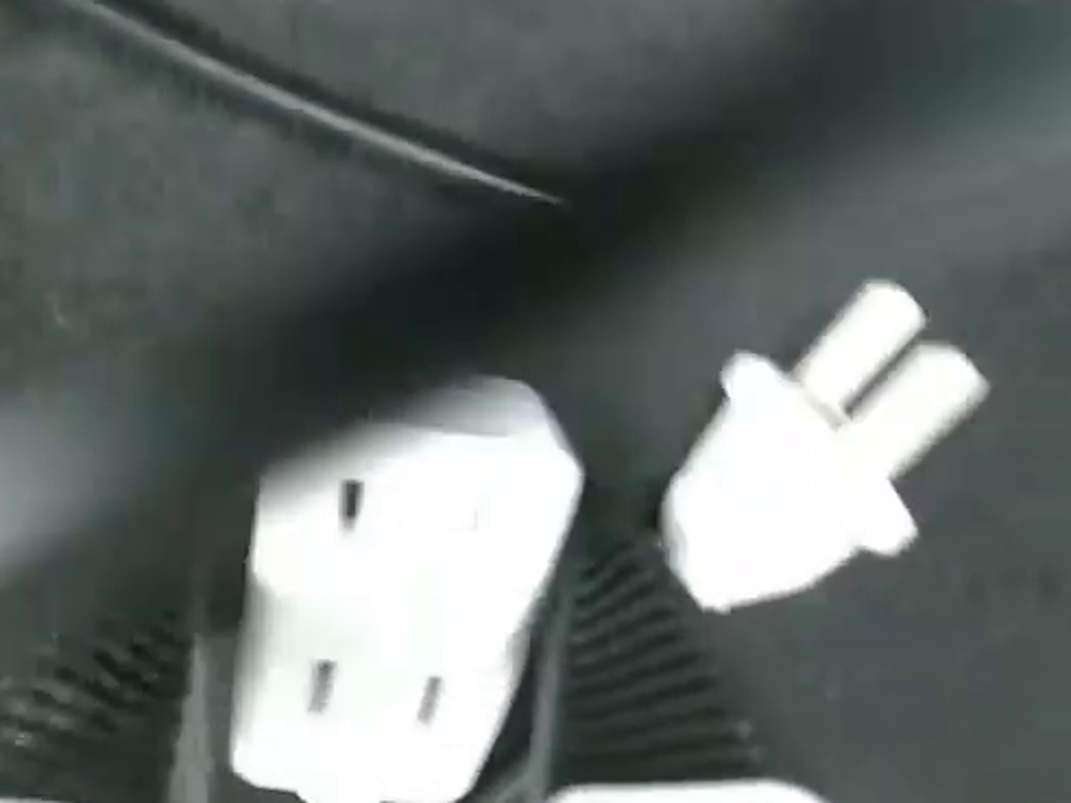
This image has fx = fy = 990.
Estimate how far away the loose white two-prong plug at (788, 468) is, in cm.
10.7
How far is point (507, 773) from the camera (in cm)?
13.9
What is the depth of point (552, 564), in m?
0.111
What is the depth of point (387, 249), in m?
0.102
